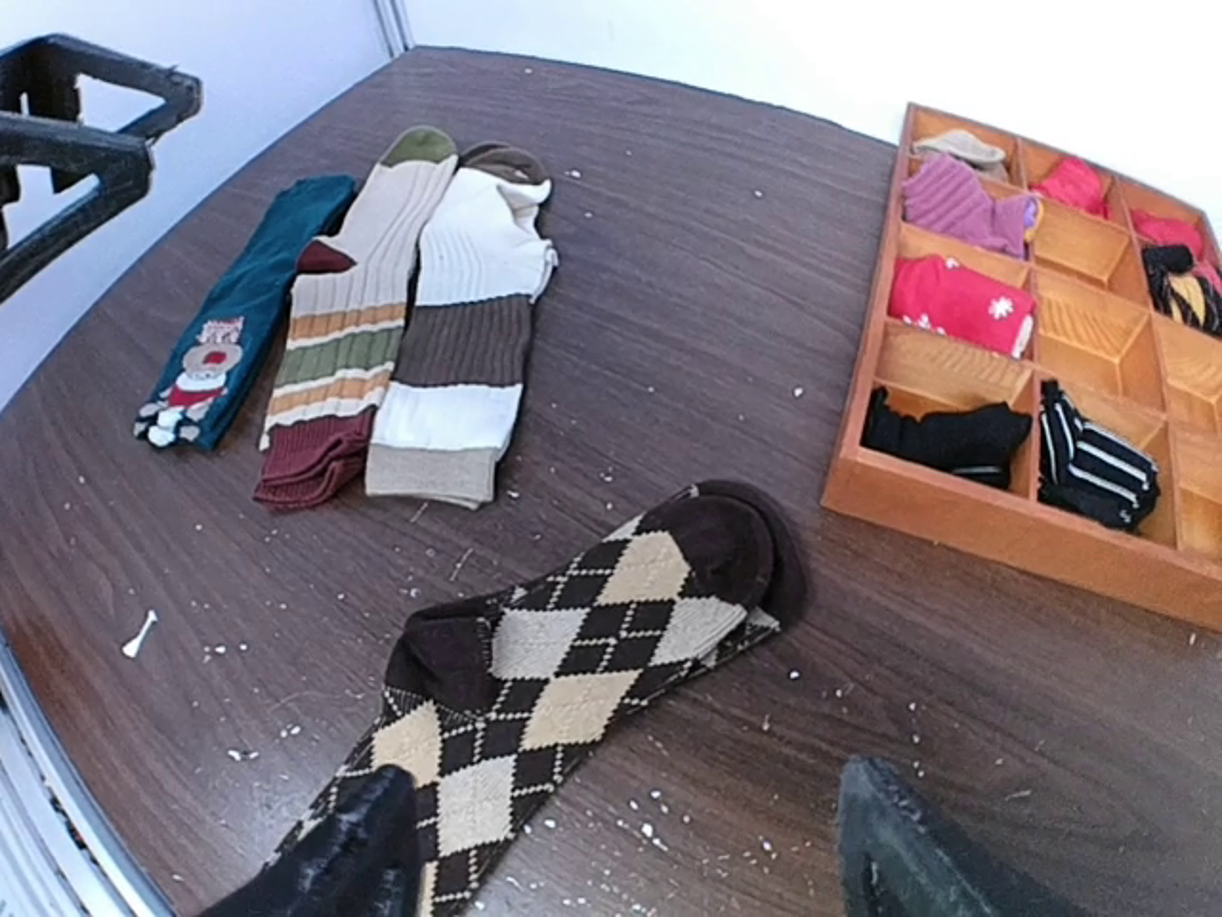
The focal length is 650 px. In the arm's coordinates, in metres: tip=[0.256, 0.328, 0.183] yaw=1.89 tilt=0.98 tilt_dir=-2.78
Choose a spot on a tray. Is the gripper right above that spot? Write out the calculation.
Tray: at (1142, 373)
Where the gripper would land: (659, 815)
Gap right in the picture ≈ 0.298 m
Gap up in the picture ≈ 0.192 m
Picture right, in the arm's axes = (cos(yaw), sin(yaw)) = (cos(1.89), sin(1.89)) = (-0.314, 0.949)
Picture up, in the arm's axes = (-sin(yaw), cos(yaw)) = (-0.949, -0.314)
Move = gap right · picture right + gap up · picture up = 0.298 · (-0.314, 0.949) + 0.192 · (-0.949, -0.314) = (-0.276, 0.223) m
New position = tip + move = (0.256, 0.328) + (-0.276, 0.223) = (-0.020, 0.551) m
Length of the move = √((-0.276)² + 0.223²) = 0.355 m
Lined up (within 0.02 m)? 0.355 ≥ 0.02, so no
